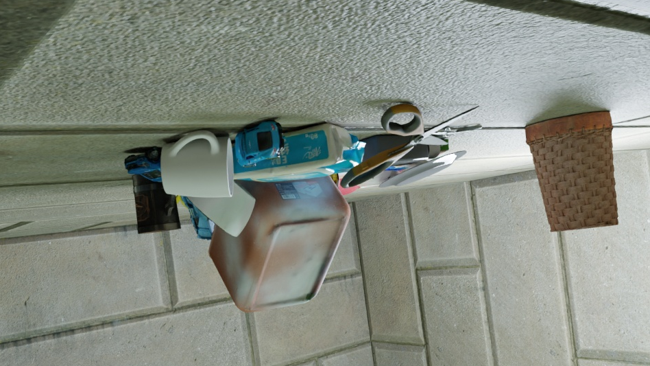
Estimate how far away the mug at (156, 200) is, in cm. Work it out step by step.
Opposite edges: (139, 174), (139, 233)
Actual size parallel to the image plane: about 10.8 cm
Size in pixels = 233 - 174 = 59 px
Focal length: about 630 px
Depth = focal length * actual size / size in pixels = 630 * 10.8 / 59 = 115.3 cm
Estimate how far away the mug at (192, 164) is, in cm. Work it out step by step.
Opposite edges: (160, 164), (233, 164)
Actual size parallel to the image plane: about 9.6 cm
Size in pixels = 233 - 160 = 73 px
Depth = focal length * actual size / size in pixels = 630 * 9.6 / 73 = 82.8 cm
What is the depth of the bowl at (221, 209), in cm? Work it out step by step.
Opposite edges: (190, 196), (237, 235)
Actual size parallel to the image plane: about 9.6 cm
Size in pixels = sqrt((237 - 190)^2 + (235 - 196)^2) = 61 px
Depth = focal length * actual size / size in pixels = 630 * 9.6 / 61 = 99.1 cm
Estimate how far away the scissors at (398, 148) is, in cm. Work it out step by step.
Opposite edges: (339, 184), (477, 107)
Actual size parallel to the image plane: about 22.4 cm
Size in pixels = sqrt((477 - 339)^2 + (184 - 107)^2) = 158 px
Depth = focal length * actual size / size in pixels = 630 * 22.4 / 158 = 89.3 cm
